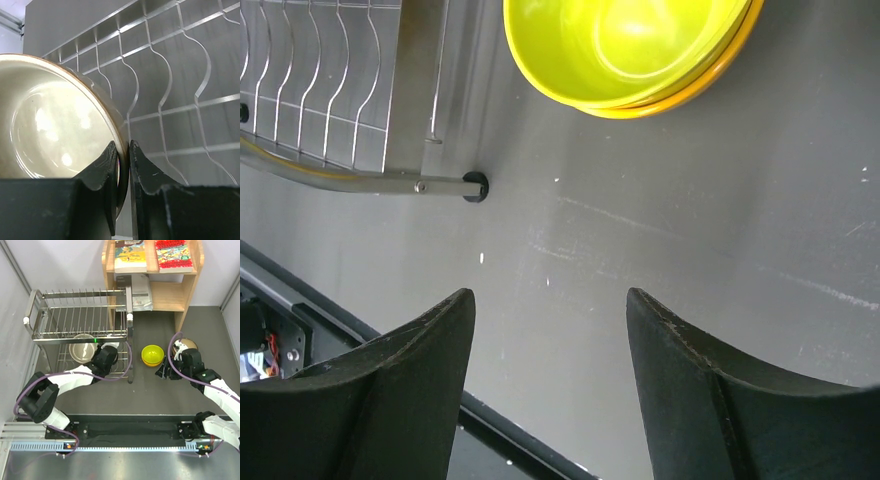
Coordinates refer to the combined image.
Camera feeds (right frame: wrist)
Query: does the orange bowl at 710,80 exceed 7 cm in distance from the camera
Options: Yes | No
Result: Yes
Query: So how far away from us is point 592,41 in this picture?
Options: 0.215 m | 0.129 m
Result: 0.215 m
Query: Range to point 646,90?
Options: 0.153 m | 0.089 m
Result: 0.153 m
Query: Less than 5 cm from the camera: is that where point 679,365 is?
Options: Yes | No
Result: No
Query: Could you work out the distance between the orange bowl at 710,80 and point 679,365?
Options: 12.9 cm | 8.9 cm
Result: 12.9 cm
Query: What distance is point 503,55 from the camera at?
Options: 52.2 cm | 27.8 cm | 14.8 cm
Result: 27.8 cm
